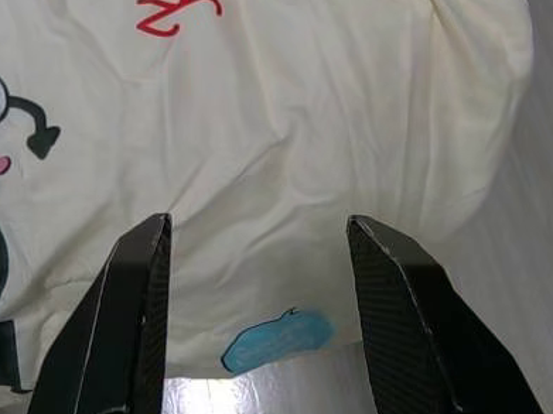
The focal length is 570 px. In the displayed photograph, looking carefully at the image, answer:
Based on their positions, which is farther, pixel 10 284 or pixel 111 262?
pixel 10 284

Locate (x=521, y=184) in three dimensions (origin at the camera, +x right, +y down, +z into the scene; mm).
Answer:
(310, -31, 772)

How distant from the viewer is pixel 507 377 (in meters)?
0.077

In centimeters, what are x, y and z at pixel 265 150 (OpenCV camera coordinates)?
(-0.6, -3.0, 30.4)

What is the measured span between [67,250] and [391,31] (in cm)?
21.3

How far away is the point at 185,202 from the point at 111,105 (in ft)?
0.218

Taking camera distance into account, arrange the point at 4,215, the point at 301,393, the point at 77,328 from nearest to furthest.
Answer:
the point at 77,328 → the point at 4,215 → the point at 301,393

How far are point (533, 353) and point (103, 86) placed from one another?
60.3 centimetres

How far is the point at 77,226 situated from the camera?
0.296 metres

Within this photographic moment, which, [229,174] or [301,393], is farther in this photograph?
[301,393]

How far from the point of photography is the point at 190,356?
37.8 cm

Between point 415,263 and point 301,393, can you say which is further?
point 301,393

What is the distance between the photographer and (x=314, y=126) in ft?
1.014

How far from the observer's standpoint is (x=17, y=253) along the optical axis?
29.7 centimetres

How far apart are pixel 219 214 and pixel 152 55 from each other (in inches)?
3.72

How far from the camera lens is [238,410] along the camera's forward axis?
2.249 feet

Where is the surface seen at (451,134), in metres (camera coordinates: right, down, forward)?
(0.099, -0.042, 0.339)

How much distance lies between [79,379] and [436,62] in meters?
0.301

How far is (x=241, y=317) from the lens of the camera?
0.363m

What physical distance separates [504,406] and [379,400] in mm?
30

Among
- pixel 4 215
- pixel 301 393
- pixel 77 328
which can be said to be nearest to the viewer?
pixel 77 328

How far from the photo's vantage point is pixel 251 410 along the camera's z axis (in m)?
0.686

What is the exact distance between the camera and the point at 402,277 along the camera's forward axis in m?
0.091
